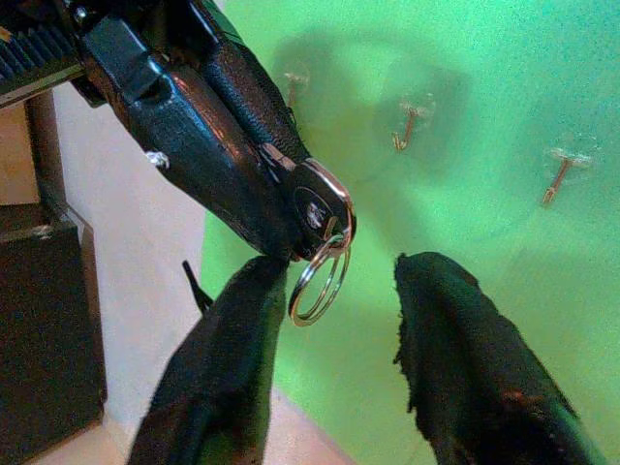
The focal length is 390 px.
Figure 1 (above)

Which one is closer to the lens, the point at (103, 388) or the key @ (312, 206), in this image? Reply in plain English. Comparing the point at (103, 388) and the key @ (312, 206), the smaller distance from the camera belongs to the key @ (312, 206).
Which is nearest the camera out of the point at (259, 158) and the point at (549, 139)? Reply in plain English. Between the point at (259, 158) and the point at (549, 139), the one that comes first in depth is the point at (259, 158).
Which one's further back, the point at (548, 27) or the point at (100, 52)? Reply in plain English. Of the point at (548, 27) and the point at (100, 52), the more remote from the camera is the point at (548, 27).
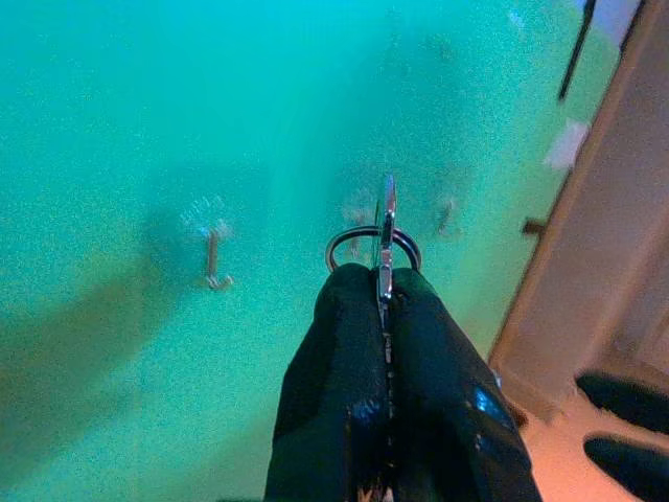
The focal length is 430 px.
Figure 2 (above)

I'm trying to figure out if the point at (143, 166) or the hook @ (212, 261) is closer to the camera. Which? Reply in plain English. For the point at (143, 166) versus the hook @ (212, 261), closer to the camera is the point at (143, 166).
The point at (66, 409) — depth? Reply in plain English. In camera coordinates, the point at (66, 409) has a depth of 15.8 centimeters.
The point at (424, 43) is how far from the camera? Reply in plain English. Measured from the camera, the point at (424, 43) is 21.3 centimeters away.
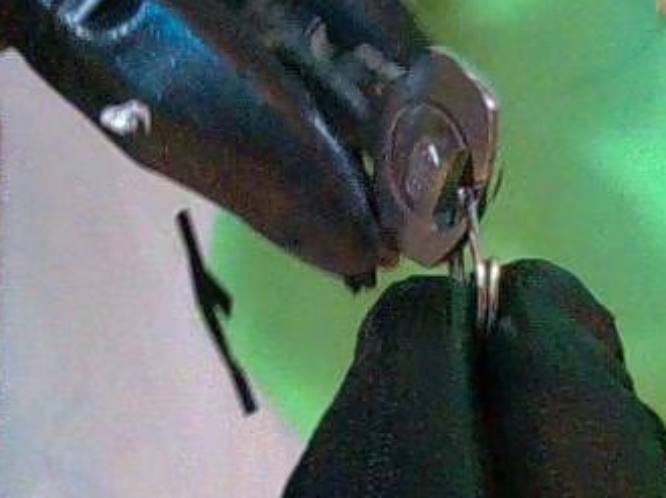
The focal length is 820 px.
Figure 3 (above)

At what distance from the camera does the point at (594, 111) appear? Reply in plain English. The picture puts the point at (594, 111) at a depth of 25.8 centimeters.
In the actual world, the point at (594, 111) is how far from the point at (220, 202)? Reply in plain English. The segment joining the point at (594, 111) and the point at (220, 202) has a length of 18.5 centimeters.
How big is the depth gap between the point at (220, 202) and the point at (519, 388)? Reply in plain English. The difference in camera distance, the point at (220, 202) minus the point at (519, 388), is 3.4 centimeters.
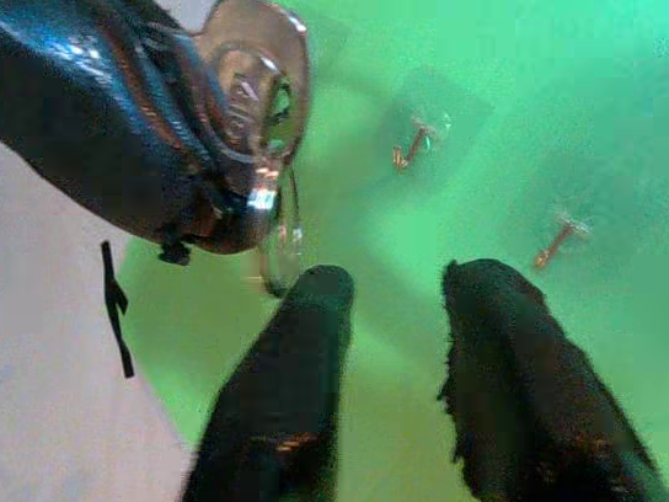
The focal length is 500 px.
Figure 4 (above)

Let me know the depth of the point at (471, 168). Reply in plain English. From the viewpoint of this photo, the point at (471, 168) is 23.1 centimeters away.
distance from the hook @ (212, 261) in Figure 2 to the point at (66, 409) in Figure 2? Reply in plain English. Taking depth into account, the hook @ (212, 261) in Figure 2 and the point at (66, 409) in Figure 2 are 7.6 centimeters apart.
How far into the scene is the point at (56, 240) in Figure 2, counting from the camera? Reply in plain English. The point at (56, 240) in Figure 2 lies at roughly 13.2 centimeters from the camera.
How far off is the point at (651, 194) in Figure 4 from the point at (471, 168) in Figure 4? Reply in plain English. The distance separating the point at (471, 168) in Figure 4 and the point at (651, 194) in Figure 4 is roughly 7.6 centimeters.
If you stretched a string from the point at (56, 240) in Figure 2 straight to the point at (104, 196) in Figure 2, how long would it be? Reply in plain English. In the real scene, the point at (56, 240) in Figure 2 and the point at (104, 196) in Figure 2 are separated by 1.9 centimeters, point to point.
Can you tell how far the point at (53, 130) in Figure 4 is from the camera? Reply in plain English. The picture puts the point at (53, 130) in Figure 4 at a depth of 7.2 centimeters.
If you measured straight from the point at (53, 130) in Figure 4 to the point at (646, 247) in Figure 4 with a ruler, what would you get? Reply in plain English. The actual distance between the point at (53, 130) in Figure 4 and the point at (646, 247) in Figure 4 is close to 20.1 centimeters.
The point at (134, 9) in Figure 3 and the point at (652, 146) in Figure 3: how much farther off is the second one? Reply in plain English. The additional distance from the camera to the point at (652, 146) in Figure 3, beyond the point at (134, 9) in Figure 3, is 15.0 centimeters.
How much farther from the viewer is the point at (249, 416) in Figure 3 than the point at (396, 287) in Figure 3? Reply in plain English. The additional distance from the camera to the point at (249, 416) in Figure 3, beyond the point at (396, 287) in Figure 3, is 37.2 centimeters.
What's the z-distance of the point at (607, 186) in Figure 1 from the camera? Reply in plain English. The point at (607, 186) in Figure 1 has a depth from the camera of 18.0 centimeters.
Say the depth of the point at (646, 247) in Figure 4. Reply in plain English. As far as I can tell, the point at (646, 247) in Figure 4 is 18.9 centimeters from the camera.
